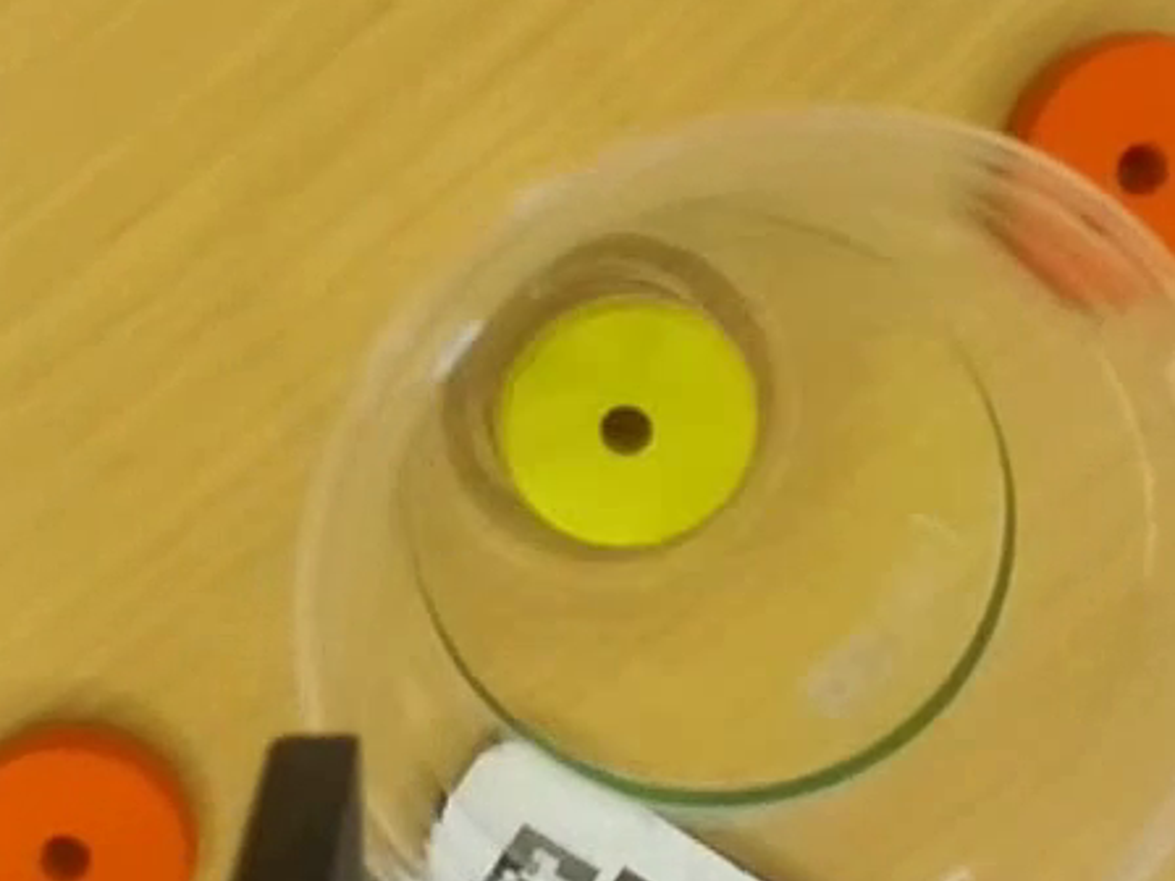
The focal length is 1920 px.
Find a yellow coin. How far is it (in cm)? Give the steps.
Pixel: (625, 415)
Edge pixels: (494, 423), (756, 423)
Apparent size = 756 − 494 = 262 px
Actual size ≈ 3.8 cm
Distance from the camera = focal length × actual size / apparent size = 1920 × 3.8 / 262 = 27.8 cm
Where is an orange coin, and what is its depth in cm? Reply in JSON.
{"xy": [1136, 114], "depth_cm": 27.5}
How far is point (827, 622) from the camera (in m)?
0.30
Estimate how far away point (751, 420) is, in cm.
27.7
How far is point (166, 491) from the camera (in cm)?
28.5
